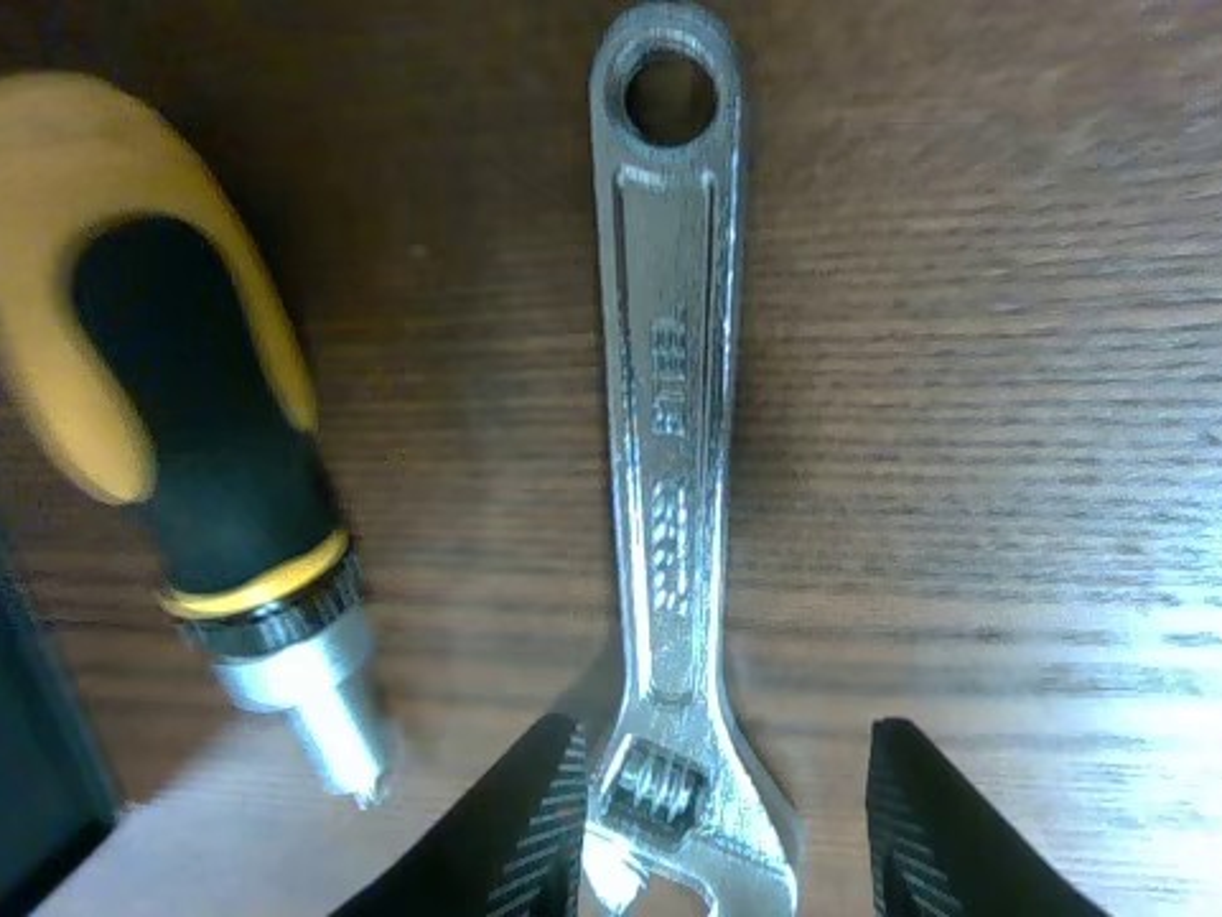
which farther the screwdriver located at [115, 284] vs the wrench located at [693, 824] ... wrench
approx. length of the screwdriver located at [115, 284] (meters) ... 0.118
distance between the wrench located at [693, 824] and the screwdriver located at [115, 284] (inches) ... 4.4
